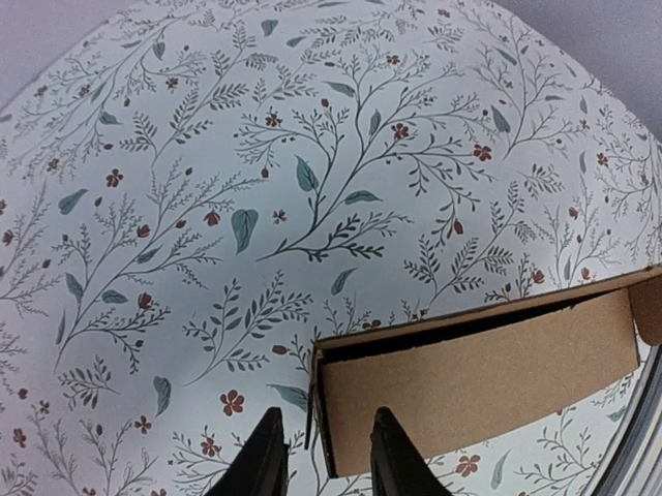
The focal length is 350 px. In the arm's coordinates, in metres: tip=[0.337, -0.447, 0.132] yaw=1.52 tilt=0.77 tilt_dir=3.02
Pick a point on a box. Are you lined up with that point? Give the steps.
Box: pixel (465, 377)
Going straight down, the gripper lands at: (323, 409)
Gap right in the picture ≈ 0.059 m
Gap up in the picture ≈ 0.009 m
Picture right, in the arm's axes = (cos(yaw), sin(yaw)) = (cos(1.52), sin(1.52)) = (0.051, 0.999)
Picture up, in the arm's axes = (-sin(yaw), cos(yaw)) = (-0.999, 0.051)
Move = gap right * picture right + gap up * picture up = 0.059 * (0.051, 0.999) + 0.009 * (-0.999, 0.051) = (-0.006, 0.059) m
New position = tip + move = (0.337, -0.447) + (-0.006, 0.059) = (0.331, -0.388) m
Length of the move = sqrt((-0.006)^2 + 0.059^2) = 0.059 m
Lined up (within 0.02 m)? 0.059 >= 0.02, so no
